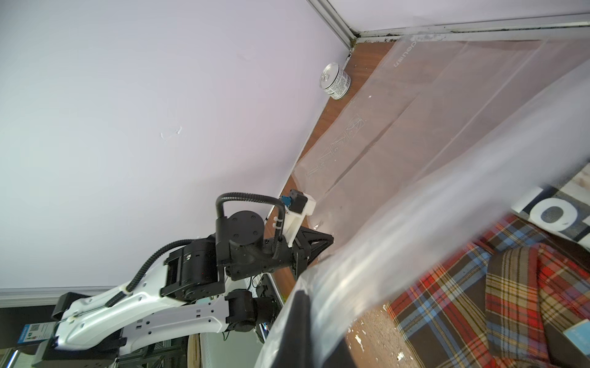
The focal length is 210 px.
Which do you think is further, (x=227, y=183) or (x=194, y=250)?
(x=227, y=183)

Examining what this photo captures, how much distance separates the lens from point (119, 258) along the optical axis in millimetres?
622

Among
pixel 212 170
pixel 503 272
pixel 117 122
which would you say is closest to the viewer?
pixel 503 272

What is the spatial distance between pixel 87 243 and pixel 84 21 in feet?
1.644

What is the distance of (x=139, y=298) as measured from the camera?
0.985 ft

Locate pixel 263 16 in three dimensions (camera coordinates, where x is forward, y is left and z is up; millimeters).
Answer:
(554, 88, 417)

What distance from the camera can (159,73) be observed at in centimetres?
49.4

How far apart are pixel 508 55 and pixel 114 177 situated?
2.867 ft

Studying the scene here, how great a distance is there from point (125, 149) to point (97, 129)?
64mm

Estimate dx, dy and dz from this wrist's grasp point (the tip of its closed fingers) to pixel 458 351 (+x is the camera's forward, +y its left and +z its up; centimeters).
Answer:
(18.7, -22.1, -16.5)

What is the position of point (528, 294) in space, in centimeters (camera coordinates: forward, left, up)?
(24.0, -27.1, -12.2)

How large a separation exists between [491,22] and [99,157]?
2.855 ft

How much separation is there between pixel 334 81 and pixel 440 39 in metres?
0.262

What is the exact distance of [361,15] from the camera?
57.7 centimetres

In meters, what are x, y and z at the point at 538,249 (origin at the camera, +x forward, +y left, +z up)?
(0.248, -0.291, -0.075)

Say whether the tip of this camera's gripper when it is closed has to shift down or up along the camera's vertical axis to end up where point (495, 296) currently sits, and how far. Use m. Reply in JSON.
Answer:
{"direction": "down", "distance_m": 0.085}

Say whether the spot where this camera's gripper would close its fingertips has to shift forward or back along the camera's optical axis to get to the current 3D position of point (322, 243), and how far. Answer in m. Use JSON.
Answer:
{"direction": "forward", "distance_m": 0.310}

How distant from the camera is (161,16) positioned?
0.459m

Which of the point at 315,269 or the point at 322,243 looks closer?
the point at 315,269

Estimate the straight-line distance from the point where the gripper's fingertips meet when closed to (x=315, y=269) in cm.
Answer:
1.8

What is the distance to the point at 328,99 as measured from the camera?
28.94 inches

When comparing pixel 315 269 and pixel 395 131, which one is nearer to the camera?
pixel 315 269

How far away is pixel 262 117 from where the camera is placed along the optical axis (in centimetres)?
65.6

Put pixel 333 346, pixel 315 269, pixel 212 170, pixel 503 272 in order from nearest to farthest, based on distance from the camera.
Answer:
pixel 333 346
pixel 315 269
pixel 503 272
pixel 212 170

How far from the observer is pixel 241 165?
686 mm

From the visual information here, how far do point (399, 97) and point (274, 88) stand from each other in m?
0.356

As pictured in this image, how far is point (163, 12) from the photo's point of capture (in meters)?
0.458
